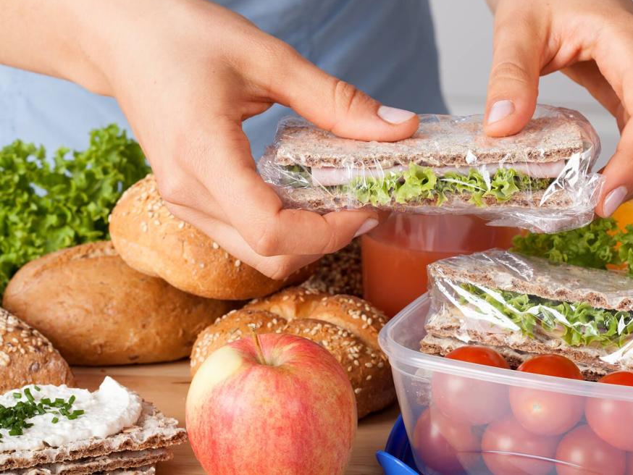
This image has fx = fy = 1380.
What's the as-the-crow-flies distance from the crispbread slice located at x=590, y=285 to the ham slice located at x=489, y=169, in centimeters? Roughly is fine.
That's roughly 6 centimeters.

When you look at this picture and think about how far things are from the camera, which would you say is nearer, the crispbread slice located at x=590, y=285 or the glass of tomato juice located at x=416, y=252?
Pretty sure it's the crispbread slice.

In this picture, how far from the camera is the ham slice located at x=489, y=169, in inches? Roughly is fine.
22 inches or so.

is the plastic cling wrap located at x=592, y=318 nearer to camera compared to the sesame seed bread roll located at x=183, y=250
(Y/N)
Y

